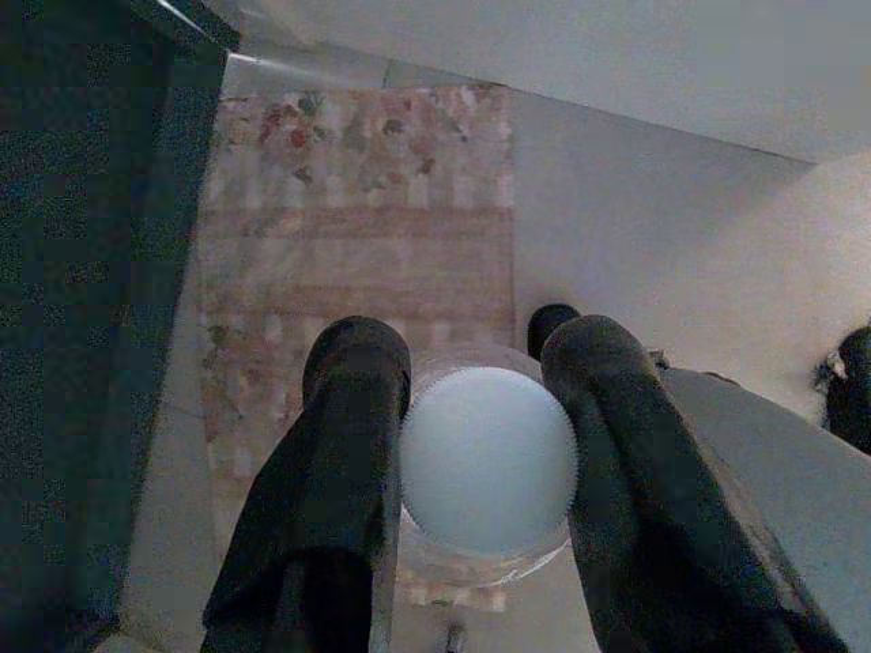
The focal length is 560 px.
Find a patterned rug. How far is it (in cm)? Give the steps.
Pixel: (351, 203)
Edges: (201, 326), (512, 313)
Span in the image = √((512 − 201)² + (326 − 313)²) = 311 px
Physical span ≈ 38.0 cm
Distance = focal length × physical span ÷ span in the image = 560 × 38.0 ÷ 311 = 68.4 cm
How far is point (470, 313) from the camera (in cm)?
63.6
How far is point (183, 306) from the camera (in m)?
0.680
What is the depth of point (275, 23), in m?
0.570
